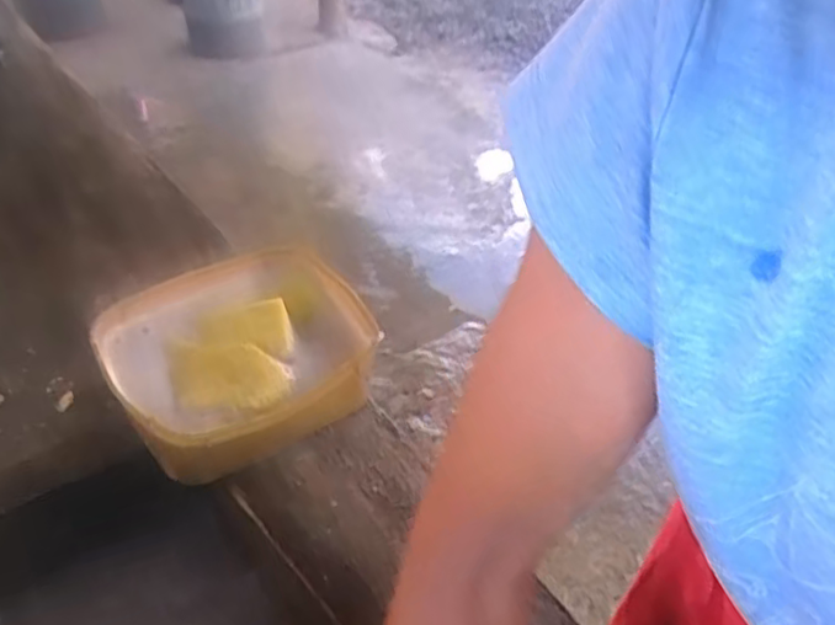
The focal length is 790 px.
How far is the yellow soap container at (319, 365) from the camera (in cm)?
63.9
